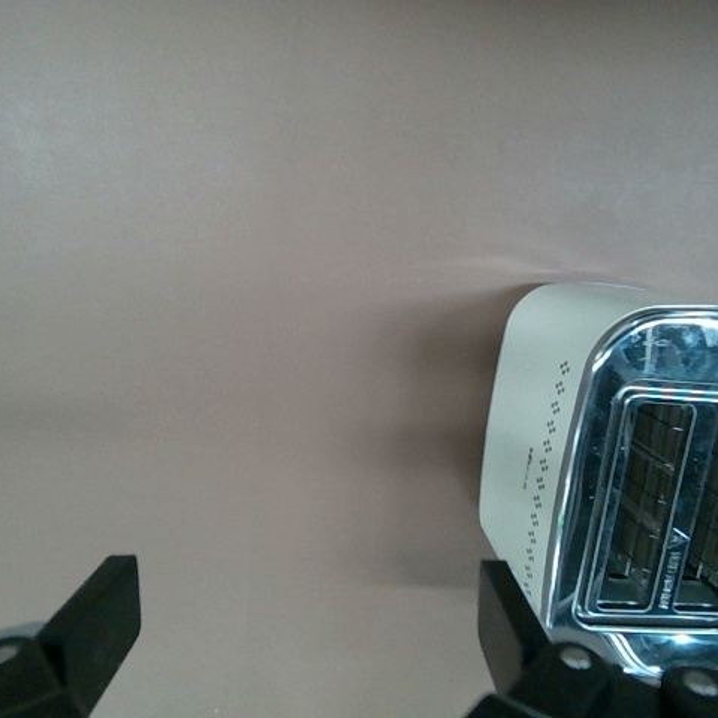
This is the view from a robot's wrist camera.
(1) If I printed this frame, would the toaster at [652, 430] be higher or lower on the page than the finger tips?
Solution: In the frame, the toaster at [652, 430] appears higher than the finger tips.
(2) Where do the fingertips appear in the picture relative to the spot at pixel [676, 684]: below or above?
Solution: In the picture, the fingertips are above the spot at pixel [676, 684].
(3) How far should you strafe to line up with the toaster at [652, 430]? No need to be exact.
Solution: 21 centimetres to the right or so.
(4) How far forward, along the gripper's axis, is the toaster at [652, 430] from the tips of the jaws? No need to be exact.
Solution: The toaster at [652, 430]: 20 centimetres.
